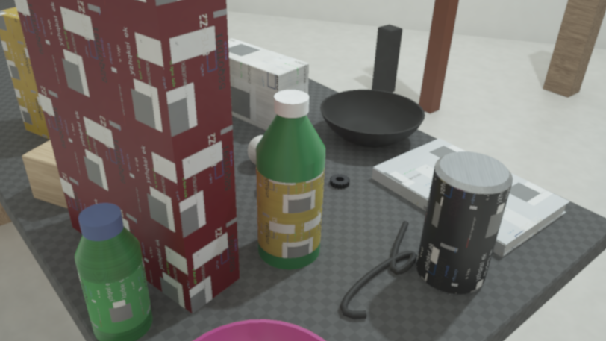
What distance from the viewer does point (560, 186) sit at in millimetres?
1845

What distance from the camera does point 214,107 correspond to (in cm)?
40.0

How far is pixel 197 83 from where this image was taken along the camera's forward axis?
0.38 metres

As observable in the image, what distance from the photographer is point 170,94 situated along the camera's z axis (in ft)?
1.19

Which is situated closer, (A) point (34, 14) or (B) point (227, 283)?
(A) point (34, 14)

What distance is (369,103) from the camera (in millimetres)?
806

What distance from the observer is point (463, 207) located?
1.457ft

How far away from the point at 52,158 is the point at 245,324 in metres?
0.31

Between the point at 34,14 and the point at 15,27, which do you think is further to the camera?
the point at 15,27

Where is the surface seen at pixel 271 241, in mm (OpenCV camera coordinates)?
(-30, 68, 509)

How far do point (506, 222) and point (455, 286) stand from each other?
12.4 cm

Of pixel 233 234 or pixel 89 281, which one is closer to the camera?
pixel 89 281

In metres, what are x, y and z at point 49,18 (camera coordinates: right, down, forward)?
(-0.198, -0.119, 0.418)

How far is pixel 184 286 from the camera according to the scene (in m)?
0.46

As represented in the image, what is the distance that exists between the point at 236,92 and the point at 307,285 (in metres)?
0.37

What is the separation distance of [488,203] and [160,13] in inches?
11.51

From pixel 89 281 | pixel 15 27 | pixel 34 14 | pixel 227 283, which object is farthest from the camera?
pixel 15 27

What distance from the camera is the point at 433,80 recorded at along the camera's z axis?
7.334 feet

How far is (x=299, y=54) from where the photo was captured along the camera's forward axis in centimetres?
290.9

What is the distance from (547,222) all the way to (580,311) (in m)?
0.91

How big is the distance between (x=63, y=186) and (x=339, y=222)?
0.29 m

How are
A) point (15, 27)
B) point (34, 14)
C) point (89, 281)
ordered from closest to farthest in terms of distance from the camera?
point (89, 281) < point (34, 14) < point (15, 27)

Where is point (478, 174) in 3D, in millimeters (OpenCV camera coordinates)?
(148, 3, 450)
